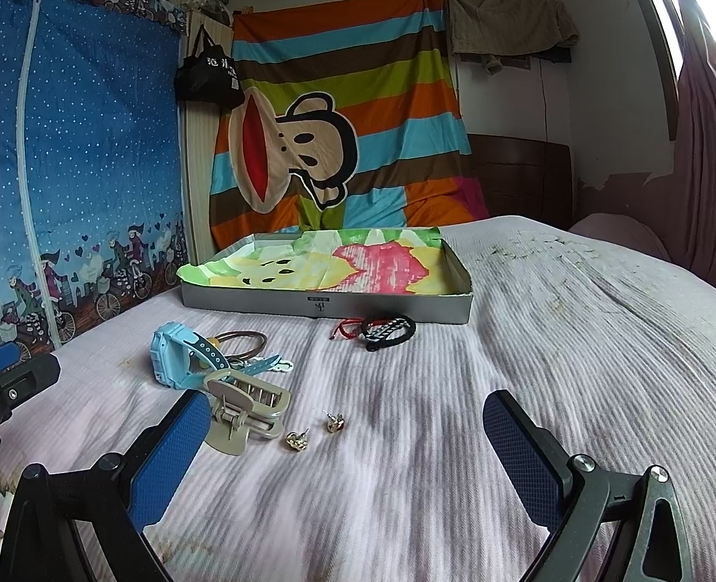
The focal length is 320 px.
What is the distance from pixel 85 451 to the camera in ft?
0.48

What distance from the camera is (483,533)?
12.5cm

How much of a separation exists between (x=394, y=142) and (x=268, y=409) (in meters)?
1.55

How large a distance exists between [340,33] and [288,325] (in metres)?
1.84

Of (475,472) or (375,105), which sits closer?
(475,472)

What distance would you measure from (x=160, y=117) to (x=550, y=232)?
4.370 ft

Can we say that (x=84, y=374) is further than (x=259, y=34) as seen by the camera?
No

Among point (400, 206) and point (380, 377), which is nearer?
point (380, 377)

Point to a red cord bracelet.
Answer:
(343, 327)

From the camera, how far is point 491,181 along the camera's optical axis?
61.84 inches

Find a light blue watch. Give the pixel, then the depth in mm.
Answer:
[186,358], 242 mm

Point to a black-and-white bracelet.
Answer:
(388, 332)

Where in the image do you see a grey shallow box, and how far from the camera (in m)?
(325, 309), 0.339 m

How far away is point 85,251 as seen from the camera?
0.69 m

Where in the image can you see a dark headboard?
[519, 182]

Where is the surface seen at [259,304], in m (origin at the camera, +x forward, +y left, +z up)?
(0.347, 0.109, -0.015)

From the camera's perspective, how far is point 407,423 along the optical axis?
209mm

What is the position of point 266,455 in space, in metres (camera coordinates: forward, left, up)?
(0.181, 0.057, -0.105)

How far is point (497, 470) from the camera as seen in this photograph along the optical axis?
0.16 meters

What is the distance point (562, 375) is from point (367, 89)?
1726 millimetres

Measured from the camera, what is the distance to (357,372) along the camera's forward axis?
26.1 cm

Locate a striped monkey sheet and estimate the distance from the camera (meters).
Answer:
(341, 130), 1.534 meters

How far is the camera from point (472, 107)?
4.980 feet
